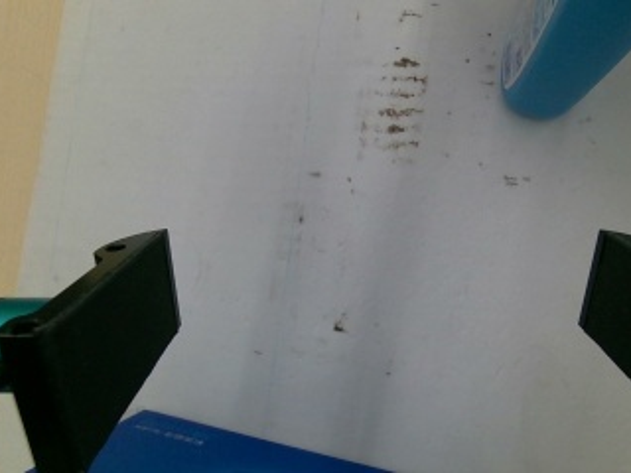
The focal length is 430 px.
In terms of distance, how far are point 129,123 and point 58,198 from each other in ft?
0.26

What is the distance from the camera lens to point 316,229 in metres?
0.29

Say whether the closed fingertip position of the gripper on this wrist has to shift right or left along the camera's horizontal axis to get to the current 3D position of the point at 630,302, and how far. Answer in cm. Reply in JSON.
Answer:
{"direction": "right", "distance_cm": 4.7}

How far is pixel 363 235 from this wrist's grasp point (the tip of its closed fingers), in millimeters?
172

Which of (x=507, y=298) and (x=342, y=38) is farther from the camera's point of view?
(x=342, y=38)

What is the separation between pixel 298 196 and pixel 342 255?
0.164ft

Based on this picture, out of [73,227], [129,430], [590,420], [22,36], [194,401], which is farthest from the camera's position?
[22,36]

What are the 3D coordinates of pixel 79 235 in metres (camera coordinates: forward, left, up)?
(0.326, 0.173, 0.001)

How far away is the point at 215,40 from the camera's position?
312 millimetres

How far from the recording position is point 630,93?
0.25m

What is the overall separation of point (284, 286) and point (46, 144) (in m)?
0.22

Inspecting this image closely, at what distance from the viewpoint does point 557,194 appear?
0.26m

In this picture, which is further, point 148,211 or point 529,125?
point 148,211

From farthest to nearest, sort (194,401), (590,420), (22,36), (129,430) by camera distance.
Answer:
(22,36)
(194,401)
(129,430)
(590,420)

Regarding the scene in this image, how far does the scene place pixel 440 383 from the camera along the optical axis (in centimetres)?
26.7

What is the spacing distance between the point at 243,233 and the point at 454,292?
0.480 ft

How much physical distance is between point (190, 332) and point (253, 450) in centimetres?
8.9

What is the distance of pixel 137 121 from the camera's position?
0.32 meters

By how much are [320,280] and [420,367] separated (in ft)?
0.28

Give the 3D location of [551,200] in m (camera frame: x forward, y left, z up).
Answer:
(0.258, -0.147, 0.023)

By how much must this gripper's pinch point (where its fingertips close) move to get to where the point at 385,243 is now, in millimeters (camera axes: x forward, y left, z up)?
(168, -29, -3)

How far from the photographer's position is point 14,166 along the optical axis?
34.7 cm

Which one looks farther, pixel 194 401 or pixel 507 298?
pixel 194 401

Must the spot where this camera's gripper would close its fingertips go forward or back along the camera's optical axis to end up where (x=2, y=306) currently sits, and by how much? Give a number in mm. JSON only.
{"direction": "back", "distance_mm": 33}

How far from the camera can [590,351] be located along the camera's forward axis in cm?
24.9

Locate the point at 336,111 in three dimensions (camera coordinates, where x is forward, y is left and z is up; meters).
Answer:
(0.290, -0.014, 0.085)

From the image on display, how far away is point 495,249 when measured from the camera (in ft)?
0.87
